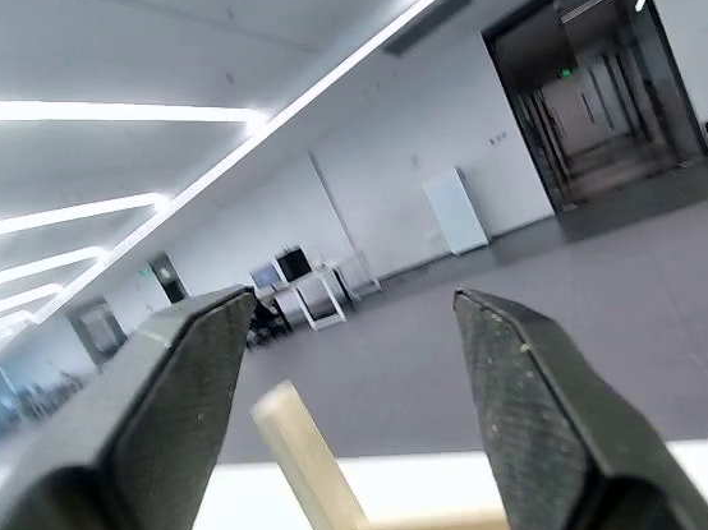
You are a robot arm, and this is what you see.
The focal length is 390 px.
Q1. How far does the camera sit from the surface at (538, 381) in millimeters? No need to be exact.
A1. approximately 61 millimetres

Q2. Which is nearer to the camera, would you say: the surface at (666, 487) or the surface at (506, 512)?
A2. the surface at (666, 487)

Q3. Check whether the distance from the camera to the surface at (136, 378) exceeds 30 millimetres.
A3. yep

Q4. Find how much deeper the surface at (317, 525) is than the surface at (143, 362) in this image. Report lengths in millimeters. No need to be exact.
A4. approximately 169 millimetres

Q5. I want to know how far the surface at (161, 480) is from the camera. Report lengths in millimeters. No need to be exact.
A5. approximately 61 millimetres

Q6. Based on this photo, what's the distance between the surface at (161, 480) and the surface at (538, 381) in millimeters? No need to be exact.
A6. approximately 61 millimetres

